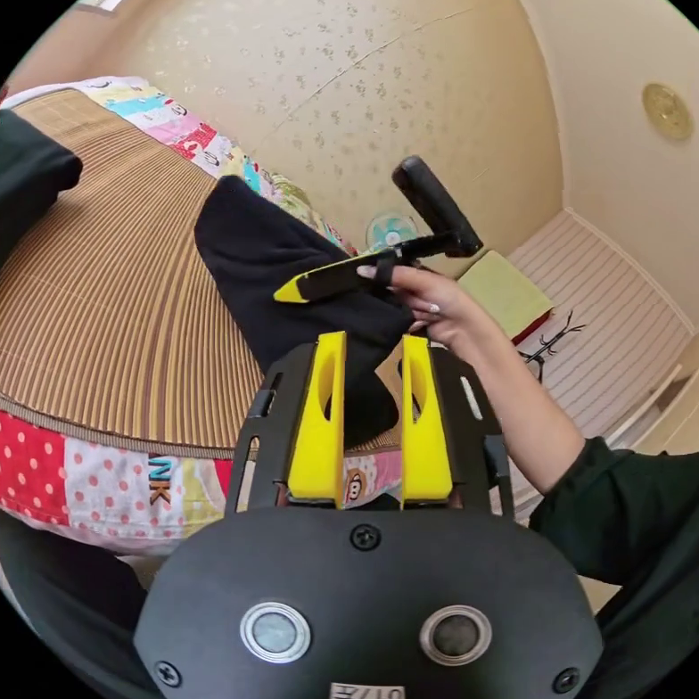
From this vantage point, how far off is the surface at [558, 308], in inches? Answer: 101.7 inches, roughly.
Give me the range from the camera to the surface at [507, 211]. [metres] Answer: That's 2.510 metres.
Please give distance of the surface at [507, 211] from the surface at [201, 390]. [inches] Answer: 141.4 inches or so.
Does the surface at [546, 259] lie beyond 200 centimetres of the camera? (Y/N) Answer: Y
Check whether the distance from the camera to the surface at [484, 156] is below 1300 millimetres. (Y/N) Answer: N
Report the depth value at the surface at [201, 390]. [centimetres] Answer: Depth: 34.4 centimetres.
